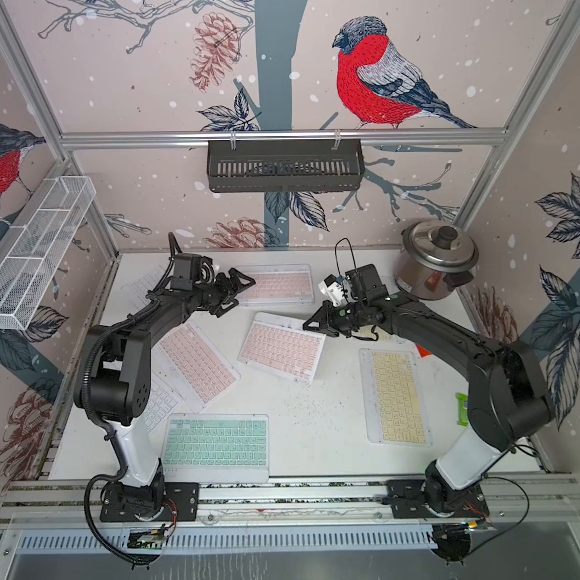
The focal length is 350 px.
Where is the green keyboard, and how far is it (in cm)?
(199, 448), 82.1 cm
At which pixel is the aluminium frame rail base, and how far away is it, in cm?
(547, 503), 75.8 cm
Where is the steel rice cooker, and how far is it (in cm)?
(434, 258), 95.4 cm
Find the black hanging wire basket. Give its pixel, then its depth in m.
(334, 168), 0.952 m
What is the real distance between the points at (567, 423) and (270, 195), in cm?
94.0
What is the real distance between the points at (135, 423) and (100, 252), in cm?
85.4
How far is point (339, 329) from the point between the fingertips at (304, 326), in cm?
10.3
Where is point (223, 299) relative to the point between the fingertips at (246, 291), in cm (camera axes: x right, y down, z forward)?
-5.2, 1.7, -9.1
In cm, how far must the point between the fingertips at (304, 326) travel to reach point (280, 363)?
10.9
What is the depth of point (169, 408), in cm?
88.0
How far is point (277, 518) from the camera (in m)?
0.737
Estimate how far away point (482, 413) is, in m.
0.486
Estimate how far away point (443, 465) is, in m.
0.644
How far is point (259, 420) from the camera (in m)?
0.855
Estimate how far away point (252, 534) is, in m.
0.718
